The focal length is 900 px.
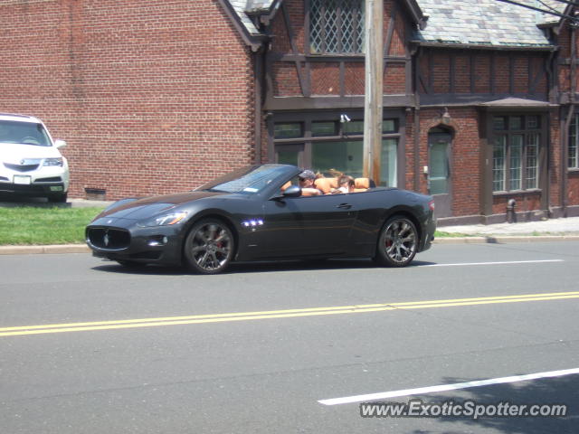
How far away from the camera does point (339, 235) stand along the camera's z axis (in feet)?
40.5

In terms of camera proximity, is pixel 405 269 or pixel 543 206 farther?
pixel 543 206

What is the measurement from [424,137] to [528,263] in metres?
9.12

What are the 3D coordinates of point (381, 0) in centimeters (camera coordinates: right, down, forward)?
(178, -419, 1748)

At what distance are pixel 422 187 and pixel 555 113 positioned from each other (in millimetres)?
5871

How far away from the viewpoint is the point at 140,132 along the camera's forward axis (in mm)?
21406

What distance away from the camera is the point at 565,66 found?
87.4 feet

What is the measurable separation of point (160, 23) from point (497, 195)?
10.8 metres

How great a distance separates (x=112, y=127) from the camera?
21844 mm

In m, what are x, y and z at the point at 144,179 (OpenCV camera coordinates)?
(-3.45, -0.89, 21.47)

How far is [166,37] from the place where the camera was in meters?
20.6

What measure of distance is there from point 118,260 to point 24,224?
4.54 m

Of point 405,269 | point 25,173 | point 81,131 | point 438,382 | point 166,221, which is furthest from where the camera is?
point 81,131

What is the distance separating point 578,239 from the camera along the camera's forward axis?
2217 cm

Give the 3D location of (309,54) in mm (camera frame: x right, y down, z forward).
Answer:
(464, -3703, 20594)

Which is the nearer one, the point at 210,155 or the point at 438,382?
the point at 438,382

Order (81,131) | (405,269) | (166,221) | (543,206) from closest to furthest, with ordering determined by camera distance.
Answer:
1. (166,221)
2. (405,269)
3. (81,131)
4. (543,206)

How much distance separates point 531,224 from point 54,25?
45.8 ft

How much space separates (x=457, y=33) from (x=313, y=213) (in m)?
13.2

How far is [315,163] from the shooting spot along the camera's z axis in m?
21.2

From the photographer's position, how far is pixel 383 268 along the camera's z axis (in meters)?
12.9

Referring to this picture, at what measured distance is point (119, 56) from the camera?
70.3 ft

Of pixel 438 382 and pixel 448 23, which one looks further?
pixel 448 23
